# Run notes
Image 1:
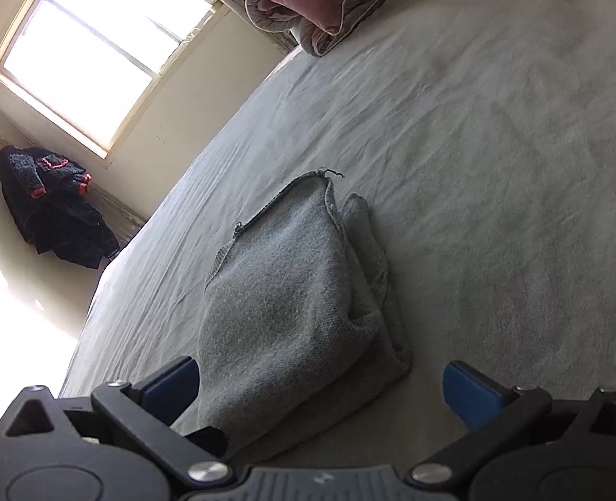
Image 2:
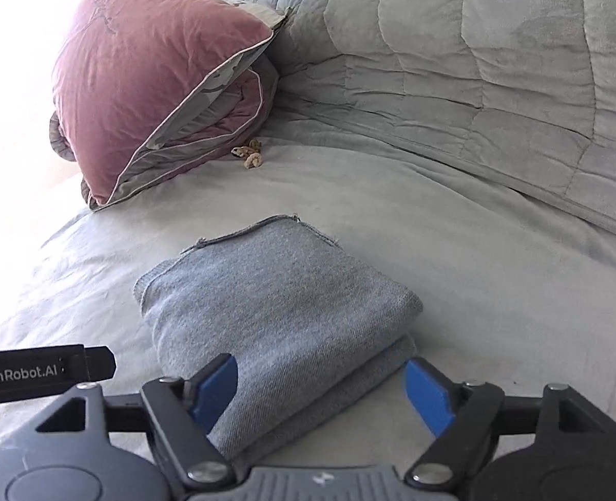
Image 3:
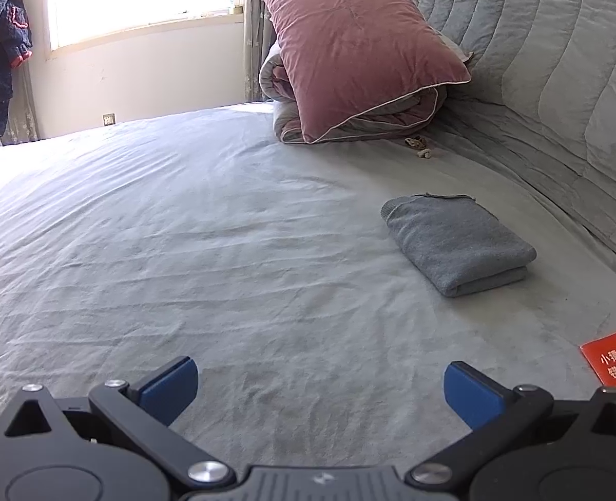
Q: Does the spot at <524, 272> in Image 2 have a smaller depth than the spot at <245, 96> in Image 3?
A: Yes
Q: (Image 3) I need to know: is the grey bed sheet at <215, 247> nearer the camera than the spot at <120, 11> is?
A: Yes
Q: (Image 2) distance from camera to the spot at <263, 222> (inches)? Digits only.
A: 13.8
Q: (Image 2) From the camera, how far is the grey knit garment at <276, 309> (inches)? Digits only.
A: 9.5
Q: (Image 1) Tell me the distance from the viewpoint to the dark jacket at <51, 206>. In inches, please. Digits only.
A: 84.1
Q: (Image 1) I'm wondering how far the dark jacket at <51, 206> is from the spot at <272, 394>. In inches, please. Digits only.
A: 103.5
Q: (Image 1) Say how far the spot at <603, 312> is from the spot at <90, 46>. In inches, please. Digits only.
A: 118.4
